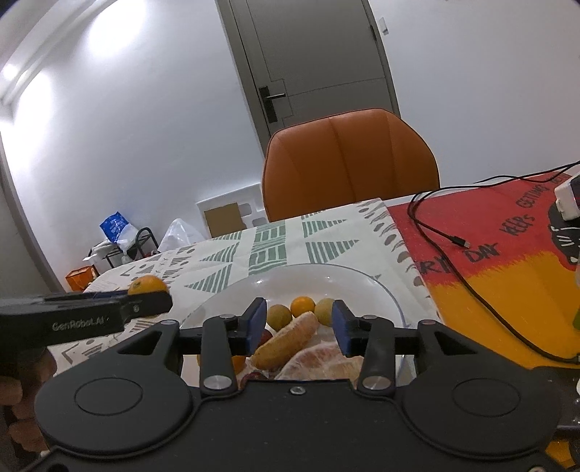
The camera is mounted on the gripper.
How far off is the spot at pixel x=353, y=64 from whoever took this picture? approximately 53.7 inches
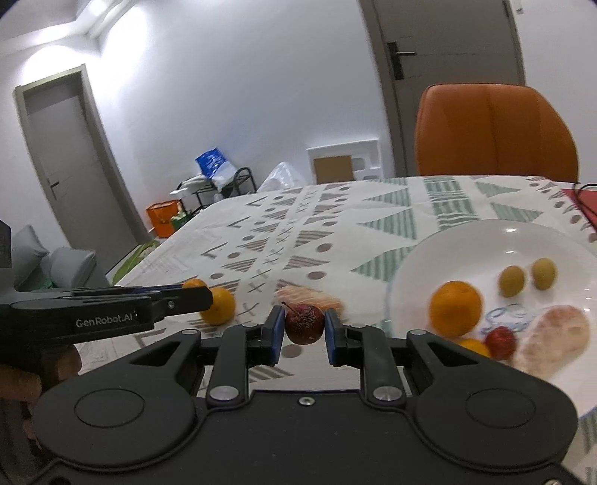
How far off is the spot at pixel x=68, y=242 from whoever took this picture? approximately 70.7 inches
